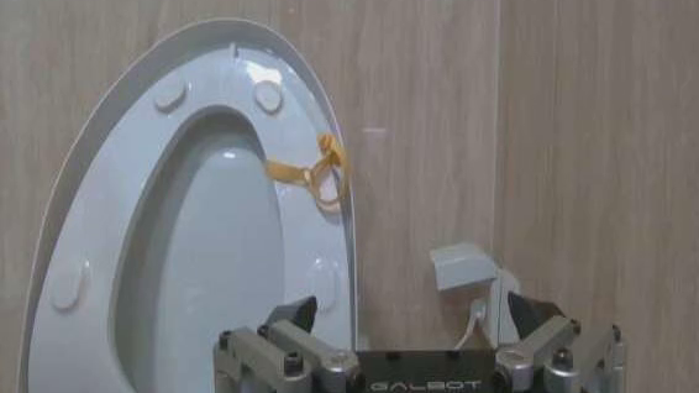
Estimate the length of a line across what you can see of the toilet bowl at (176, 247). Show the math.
Physical size: about 38.5 cm
Edges: (37, 247), (353, 247)
Apparent size = 353 - 37 = 316 px
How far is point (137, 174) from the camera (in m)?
0.51
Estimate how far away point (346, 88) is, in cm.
83.6
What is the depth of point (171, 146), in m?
0.53
